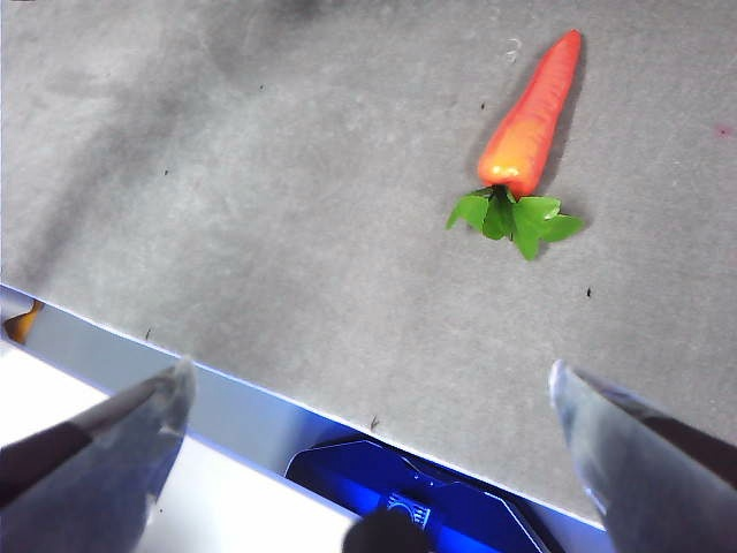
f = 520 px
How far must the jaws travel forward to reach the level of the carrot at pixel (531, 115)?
About 10 inches, forward only.
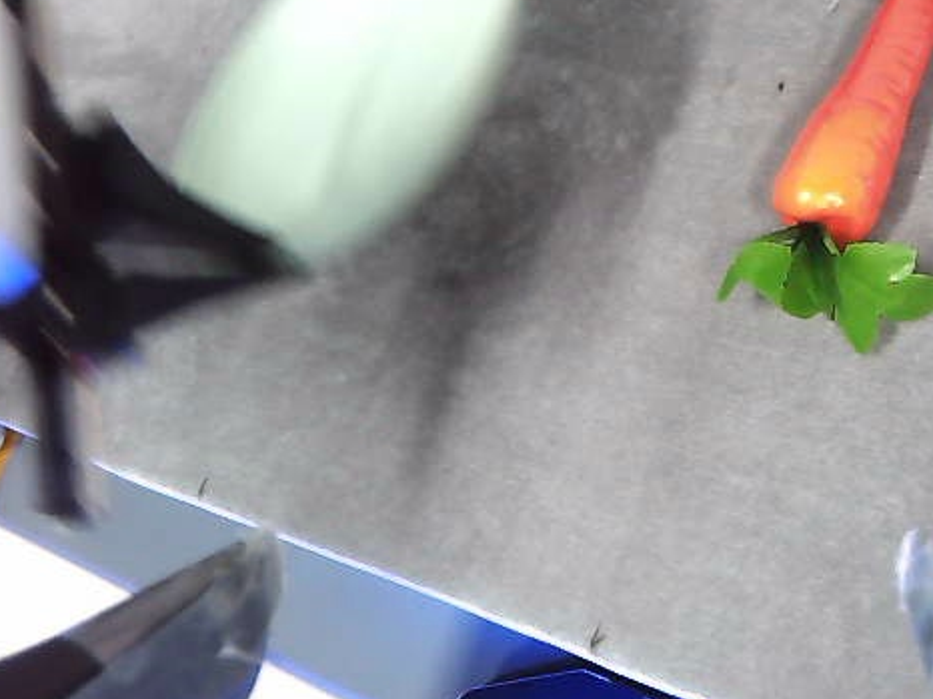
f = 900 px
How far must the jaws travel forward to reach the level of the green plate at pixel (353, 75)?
About 11 inches, forward only.
